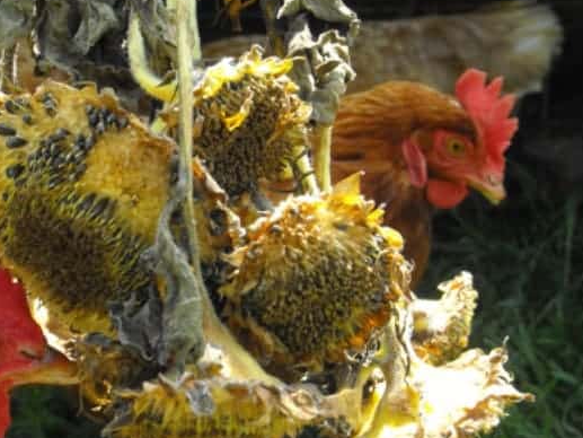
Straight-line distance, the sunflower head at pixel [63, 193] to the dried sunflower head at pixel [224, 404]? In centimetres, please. 11.8 centimetres
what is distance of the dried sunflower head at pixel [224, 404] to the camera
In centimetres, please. 81.9 centimetres
